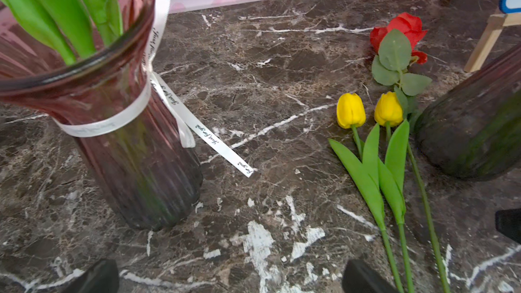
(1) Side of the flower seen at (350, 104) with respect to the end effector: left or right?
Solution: right
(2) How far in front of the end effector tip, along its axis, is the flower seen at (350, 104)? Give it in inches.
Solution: about 9.3 in
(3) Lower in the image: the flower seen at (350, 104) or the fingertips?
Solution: the fingertips
